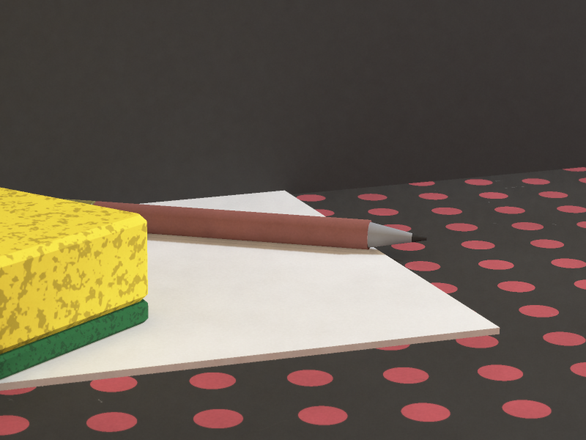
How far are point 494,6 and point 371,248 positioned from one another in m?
0.153

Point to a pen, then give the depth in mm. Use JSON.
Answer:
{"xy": [264, 226], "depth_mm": 451}

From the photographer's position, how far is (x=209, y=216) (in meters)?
0.455

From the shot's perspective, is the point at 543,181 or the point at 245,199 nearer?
the point at 245,199

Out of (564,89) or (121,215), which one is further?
(564,89)

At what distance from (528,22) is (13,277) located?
0.304 meters

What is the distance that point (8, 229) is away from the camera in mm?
348

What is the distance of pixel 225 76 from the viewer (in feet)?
1.674

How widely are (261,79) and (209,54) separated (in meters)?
0.024

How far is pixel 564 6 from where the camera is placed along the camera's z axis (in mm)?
568

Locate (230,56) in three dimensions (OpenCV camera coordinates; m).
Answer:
(-0.024, -0.062, 0.509)

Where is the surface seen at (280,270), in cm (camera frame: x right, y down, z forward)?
(-0.4, 1.6, 42.3)

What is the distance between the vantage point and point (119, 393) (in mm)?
326

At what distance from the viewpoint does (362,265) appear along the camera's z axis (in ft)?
1.410

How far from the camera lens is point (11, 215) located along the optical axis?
36.3cm

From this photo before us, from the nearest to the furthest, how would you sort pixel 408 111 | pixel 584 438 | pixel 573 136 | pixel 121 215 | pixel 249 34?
pixel 584 438 < pixel 121 215 < pixel 249 34 < pixel 408 111 < pixel 573 136

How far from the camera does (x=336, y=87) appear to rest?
531 millimetres

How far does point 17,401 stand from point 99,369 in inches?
0.96
